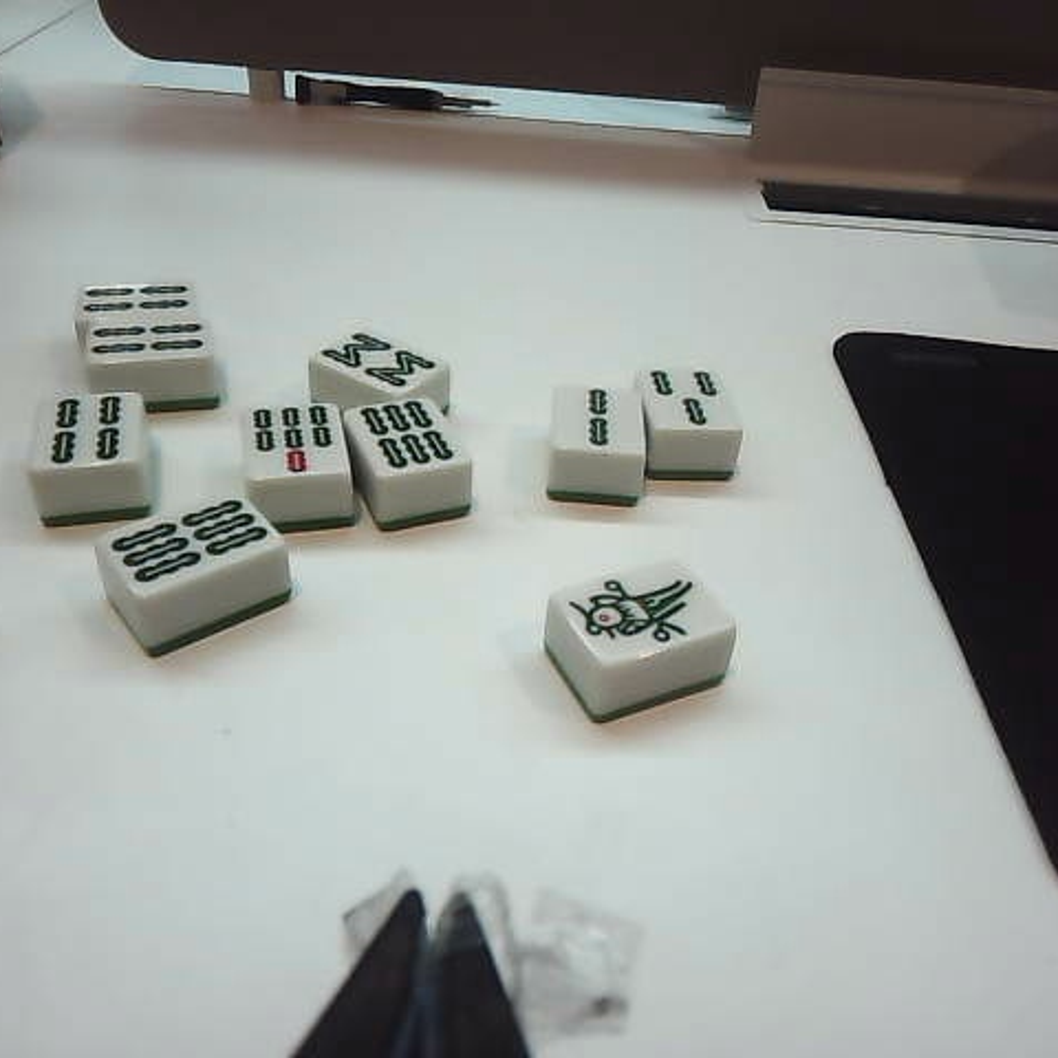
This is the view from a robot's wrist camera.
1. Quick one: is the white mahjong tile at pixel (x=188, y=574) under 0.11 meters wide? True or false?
true
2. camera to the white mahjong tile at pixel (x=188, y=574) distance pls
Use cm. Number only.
27.2
